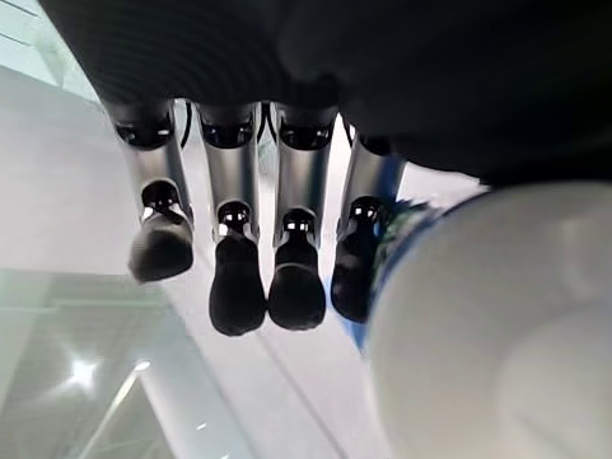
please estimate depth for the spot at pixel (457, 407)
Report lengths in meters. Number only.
0.079

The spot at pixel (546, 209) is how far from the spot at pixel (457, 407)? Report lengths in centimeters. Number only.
4.1

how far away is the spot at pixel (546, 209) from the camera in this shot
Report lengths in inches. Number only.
2.9

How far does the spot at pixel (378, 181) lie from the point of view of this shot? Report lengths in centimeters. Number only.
11.0

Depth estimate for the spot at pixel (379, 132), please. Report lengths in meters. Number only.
0.080

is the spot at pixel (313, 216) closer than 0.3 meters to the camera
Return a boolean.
true

